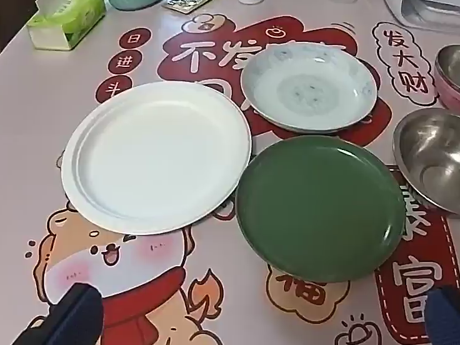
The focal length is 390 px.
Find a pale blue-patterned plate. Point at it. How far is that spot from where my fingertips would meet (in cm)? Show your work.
Where the fingertips would meet: pixel (259, 278), depth ≈ 13.1 cm
Pale blue-patterned plate: pixel (308, 89), depth ≈ 51.3 cm
Forward = object depth - fingertip depth = 51.3 - 13.1 = 38.2 cm
Right of the fingertips ≈ 6.6 cm
Down from the fingertips ≈ -15.7 cm
Total distance = √(forward² + right² + down²) = √(38.2² + 6.6² + (-15.7)²) = 41.8 cm
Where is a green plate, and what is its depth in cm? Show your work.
Position in the image: (320, 205)
Edge pixels: (241, 177), (400, 241)
Apparent span = √((400 - 241)² + (241 - 177)²) = 171 px
Real span ≈ 17.9 cm
Depth = focal length · real span / apparent span = 390 · 17.9 / 171 = 40.8 cm
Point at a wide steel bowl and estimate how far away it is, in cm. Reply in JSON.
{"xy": [454, 162], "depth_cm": 44.3}
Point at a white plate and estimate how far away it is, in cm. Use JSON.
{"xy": [157, 155], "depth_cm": 45.0}
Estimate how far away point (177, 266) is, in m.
0.368
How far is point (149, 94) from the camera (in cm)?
49.9
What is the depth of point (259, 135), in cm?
47.1
